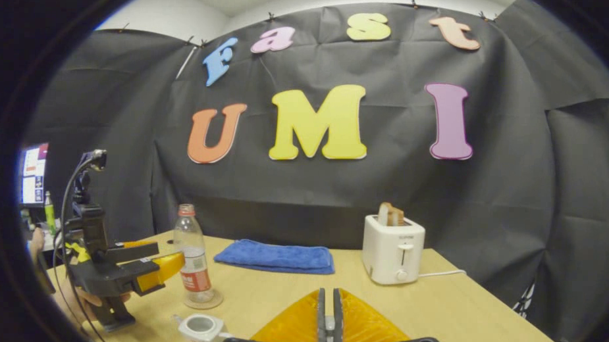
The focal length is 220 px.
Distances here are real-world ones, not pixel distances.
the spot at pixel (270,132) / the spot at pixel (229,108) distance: 29.2cm
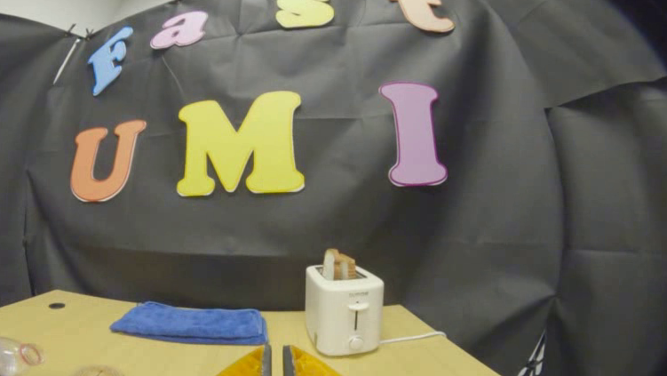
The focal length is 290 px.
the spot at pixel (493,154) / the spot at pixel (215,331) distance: 80.7cm
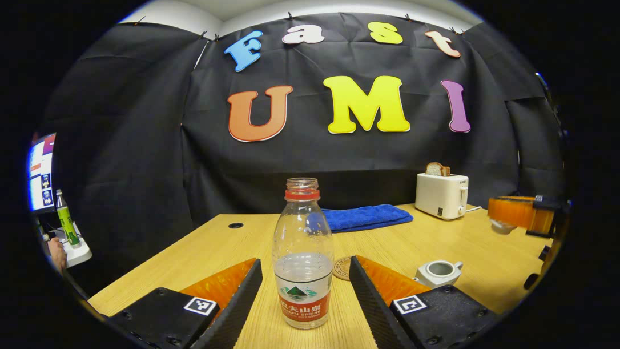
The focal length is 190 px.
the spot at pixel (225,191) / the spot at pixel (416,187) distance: 78.4cm
